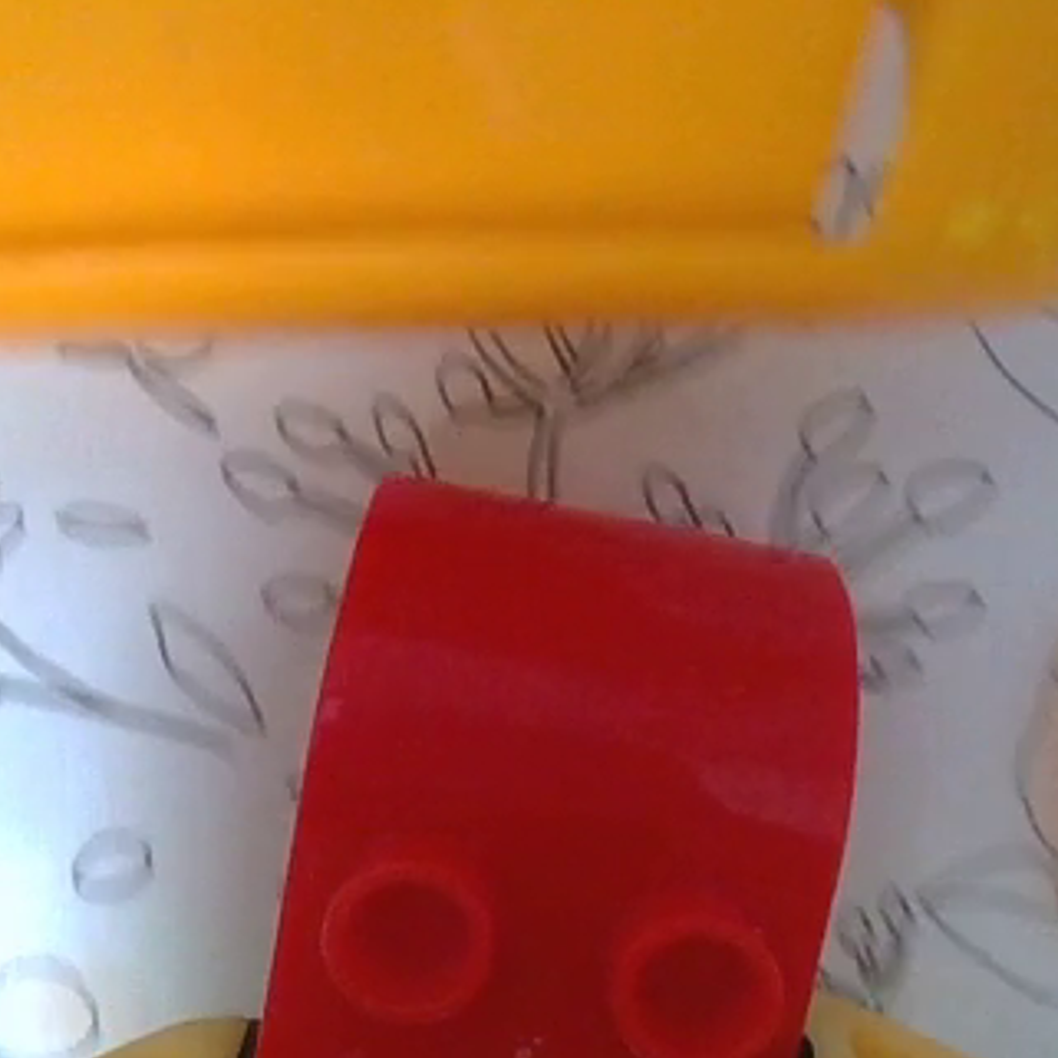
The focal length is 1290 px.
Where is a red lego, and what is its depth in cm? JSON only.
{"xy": [581, 763], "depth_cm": 7.2}
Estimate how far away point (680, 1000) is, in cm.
7.2
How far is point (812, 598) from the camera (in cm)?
7.8
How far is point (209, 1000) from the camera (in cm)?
10.0
